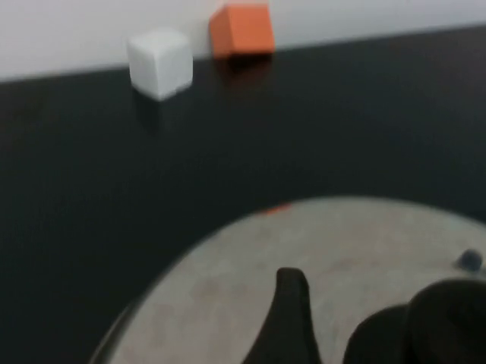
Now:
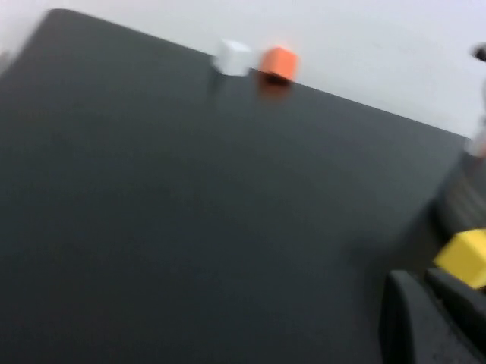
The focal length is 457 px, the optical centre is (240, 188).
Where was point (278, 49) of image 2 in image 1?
[227, 11]
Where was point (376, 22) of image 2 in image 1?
out of view
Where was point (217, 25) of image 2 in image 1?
[111, 16]
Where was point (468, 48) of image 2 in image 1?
out of view
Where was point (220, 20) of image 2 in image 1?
[112, 7]
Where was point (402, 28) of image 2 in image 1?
out of view
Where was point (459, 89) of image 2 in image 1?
out of view
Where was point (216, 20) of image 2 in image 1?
[105, 9]
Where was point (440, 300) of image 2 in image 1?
on the gripper
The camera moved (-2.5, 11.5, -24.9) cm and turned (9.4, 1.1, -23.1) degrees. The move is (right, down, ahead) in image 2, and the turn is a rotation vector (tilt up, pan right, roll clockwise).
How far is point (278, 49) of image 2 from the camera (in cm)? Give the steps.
Match in image 1: (227, 11)
Lens distortion: small
Without the rotation = (227, 11) rotated by (-9.4, -1.1, 23.1) degrees = (272, 98)
Parallax in y = 98 - 49 = 49 px
Pixels from centre = 98 - 188 = -90 px
Depth = (focal length × move down - pixels from centre × move ahead) / parallax = (457 × 11.5 - (-90) × (-24.9)) / 49 = (5255.5 - 2241) / 49 = 3014.5 / 49 = 61.5 cm
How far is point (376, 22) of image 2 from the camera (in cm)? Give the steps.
Match in image 1: out of view, so can't triangulate
Estimated depth ≈ 62.8 cm
